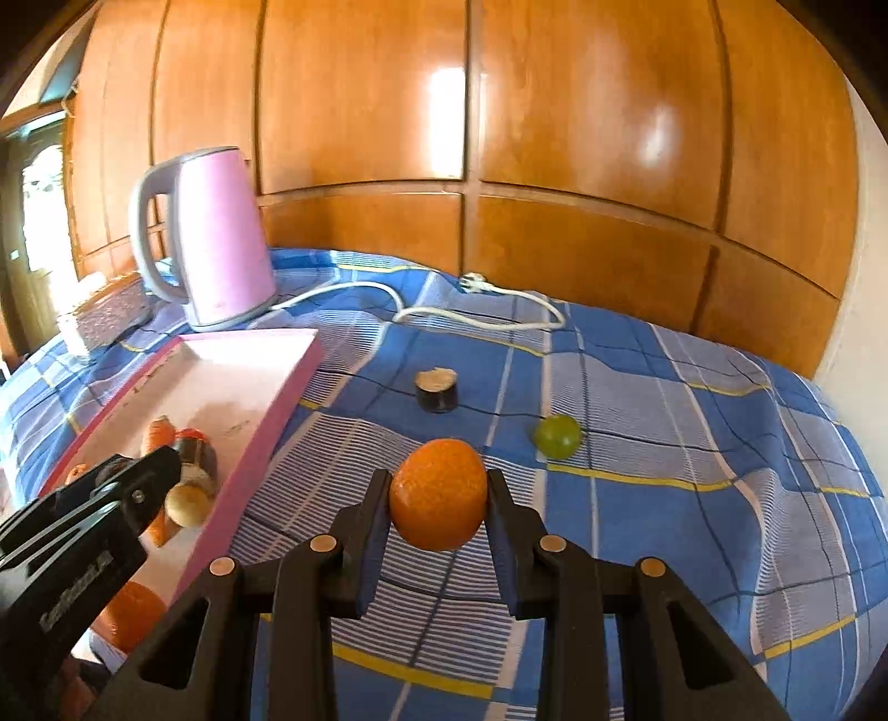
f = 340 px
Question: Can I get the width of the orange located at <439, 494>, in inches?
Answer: 1.3

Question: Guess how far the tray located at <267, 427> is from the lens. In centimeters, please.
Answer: 20.8

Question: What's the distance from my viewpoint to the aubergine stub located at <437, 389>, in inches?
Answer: 10.3

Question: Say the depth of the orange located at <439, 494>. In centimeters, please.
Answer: 10.0

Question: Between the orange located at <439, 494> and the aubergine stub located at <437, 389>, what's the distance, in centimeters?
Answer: 16.4

